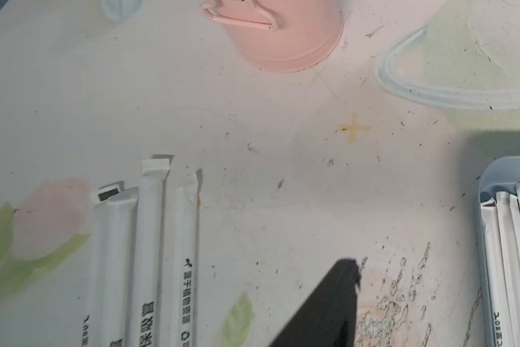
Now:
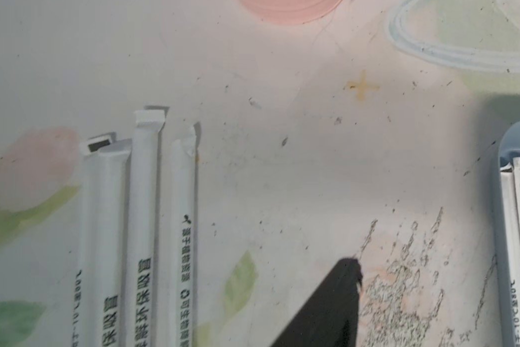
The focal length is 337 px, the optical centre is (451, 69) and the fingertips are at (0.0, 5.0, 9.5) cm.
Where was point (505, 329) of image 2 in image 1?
out of view
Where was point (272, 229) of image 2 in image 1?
[268, 270]
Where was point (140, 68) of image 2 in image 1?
[147, 120]
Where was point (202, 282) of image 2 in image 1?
[201, 323]
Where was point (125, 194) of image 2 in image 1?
[131, 241]
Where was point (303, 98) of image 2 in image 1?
[298, 141]
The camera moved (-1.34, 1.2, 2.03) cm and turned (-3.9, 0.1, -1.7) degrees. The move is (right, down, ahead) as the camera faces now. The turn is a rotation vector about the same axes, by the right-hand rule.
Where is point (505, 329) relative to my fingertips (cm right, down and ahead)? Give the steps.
Same point in image 1: out of view, so can't triangulate
Estimated depth ≈ 20.3 cm
Right of the camera ≈ 3.3 cm
Down from the camera ≈ 14.6 cm
Offset = (right, down, depth) - fingertips = (3.3, 14.6, 20.3) - (0.0, 5.0, 9.5) = (3.3, 9.6, 10.8) cm
Would closing now pinch that exact spot? no
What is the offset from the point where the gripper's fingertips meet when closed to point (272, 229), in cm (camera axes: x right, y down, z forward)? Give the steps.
Same point in image 1: (268, 270)
Lens distortion: small
Without the rotation = (268, 270) rotated by (3.9, -0.1, 1.7) degrees = (269, 235)
Shift in y = 235 - 229 = 6 px, too small to triangulate
Estimated depth ≈ 20.9 cm
Right of the camera ≈ -11.1 cm
Down from the camera ≈ 9.2 cm
Offset = (right, down, depth) - fingertips = (-11.1, 9.2, 20.9) - (0.0, 5.0, 9.5) = (-11.1, 4.2, 11.4) cm
Would closing now pinch that exact spot? no
